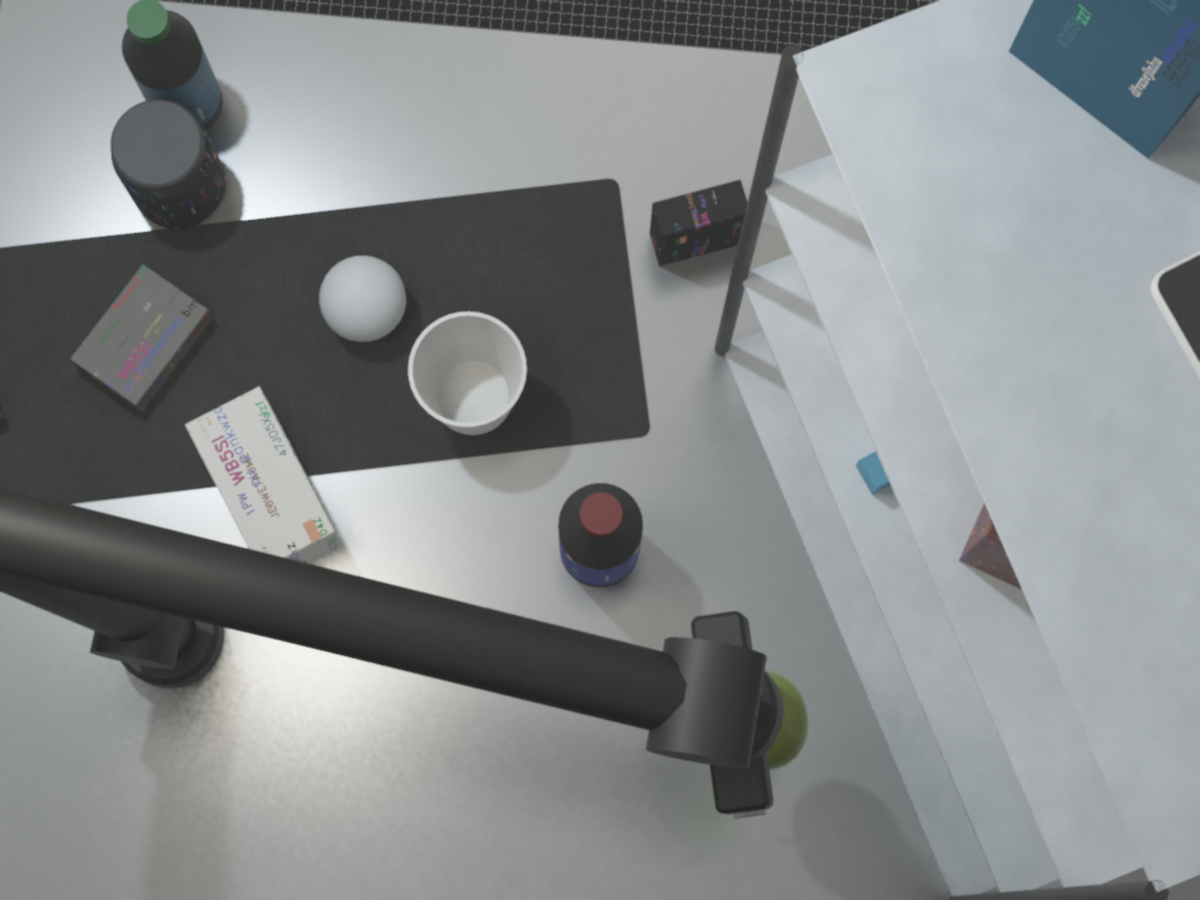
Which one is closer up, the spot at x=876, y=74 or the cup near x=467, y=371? The closer one is the spot at x=876, y=74.
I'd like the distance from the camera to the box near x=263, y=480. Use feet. It's 5.8 feet away.
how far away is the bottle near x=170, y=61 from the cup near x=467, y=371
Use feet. Around 1.1 feet.
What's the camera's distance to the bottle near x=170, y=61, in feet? Roughly 5.8 feet.
